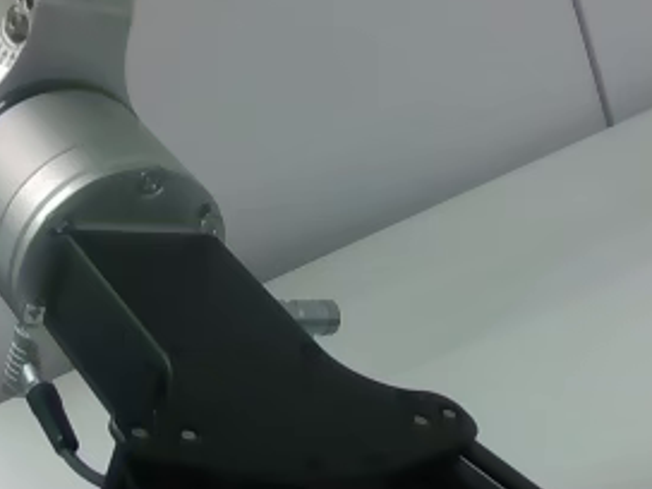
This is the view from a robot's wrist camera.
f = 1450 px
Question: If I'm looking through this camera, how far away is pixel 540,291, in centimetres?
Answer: 66.4 cm

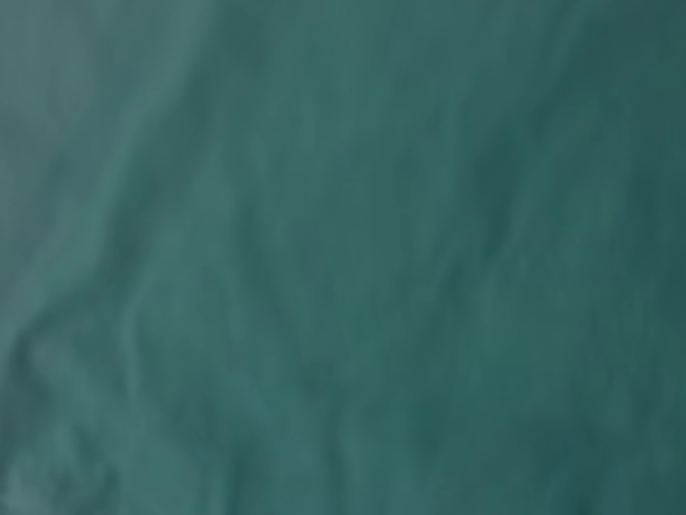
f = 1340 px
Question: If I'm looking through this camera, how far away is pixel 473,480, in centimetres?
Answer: 25.0 cm

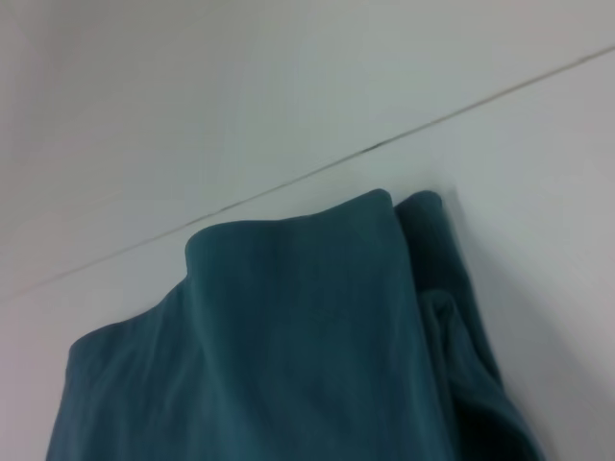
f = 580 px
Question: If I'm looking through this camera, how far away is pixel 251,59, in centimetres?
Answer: 44.6 cm

